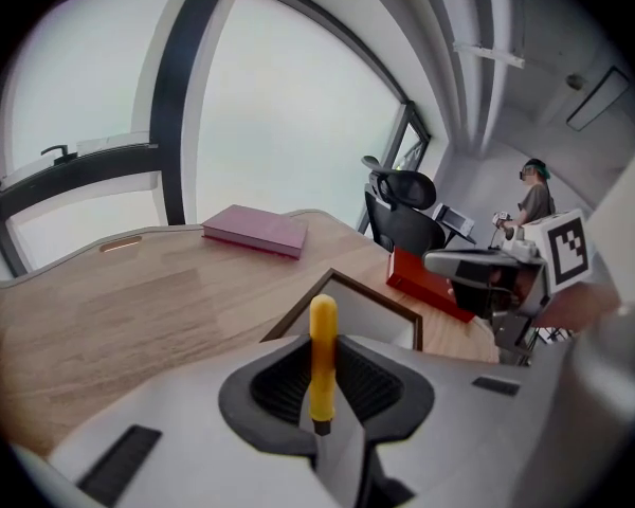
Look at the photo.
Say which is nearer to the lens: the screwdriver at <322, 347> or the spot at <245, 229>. the screwdriver at <322, 347>
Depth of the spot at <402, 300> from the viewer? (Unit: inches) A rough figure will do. approximately 13 in
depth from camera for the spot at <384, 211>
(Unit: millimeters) approximately 694 mm
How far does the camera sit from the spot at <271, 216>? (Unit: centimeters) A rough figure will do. approximately 44 cm
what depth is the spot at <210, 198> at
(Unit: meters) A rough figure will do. approximately 0.68 m
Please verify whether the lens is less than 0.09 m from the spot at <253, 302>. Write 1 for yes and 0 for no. 0
